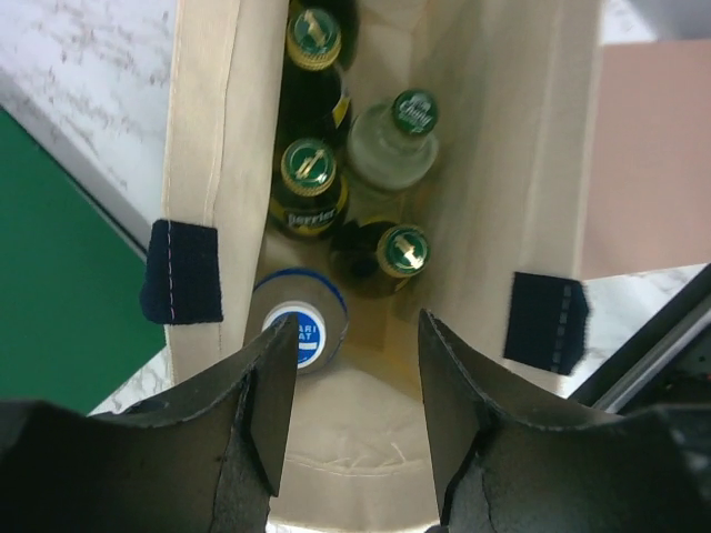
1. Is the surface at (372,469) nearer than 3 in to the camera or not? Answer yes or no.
no
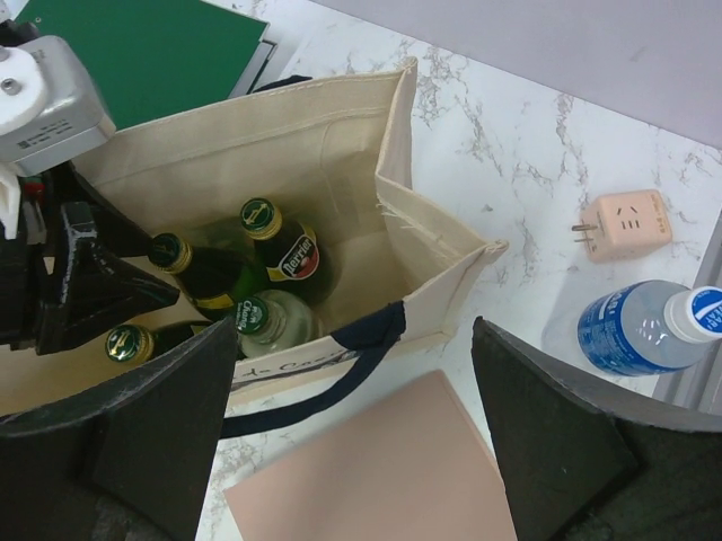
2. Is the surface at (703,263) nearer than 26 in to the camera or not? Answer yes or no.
yes
